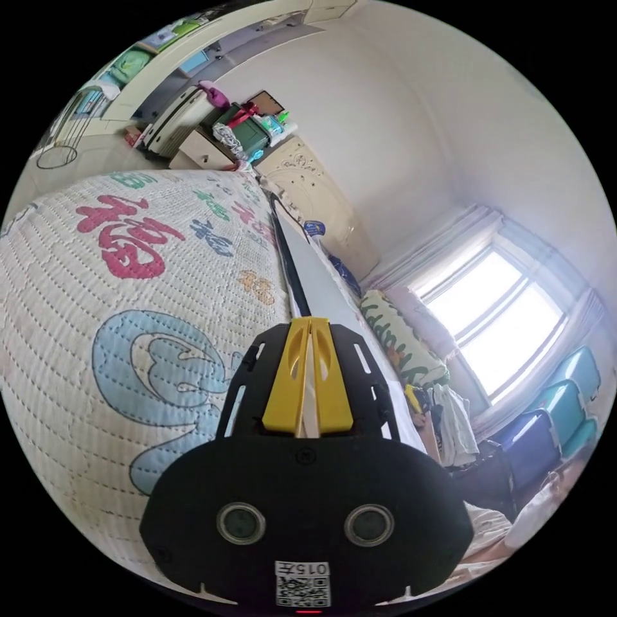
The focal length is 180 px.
How far does the surface at [191, 191] lie from the point of view of this shot, in cm?
31
Find the distance between the surface at [373, 186] and the camera. Report lengths in cm.
216
Can you measure the surface at [373, 186] to the surface at [247, 312], in cm?
286
How far away does the surface at [364, 232] sit from the point where this was shot, in cm?
262
Quick sanity check: the surface at [247, 312] more than 30 cm out from the camera?
No
Estimate the camera's range to the surface at [157, 240]. Report lengths in cm.
16
Estimate the distance that separates the surface at [364, 232] and the surface at [409, 246]. Report lengths in cm.
80
Check whether the surface at [409, 246] lies at a greater depth than the surface at [308, 189].
Yes
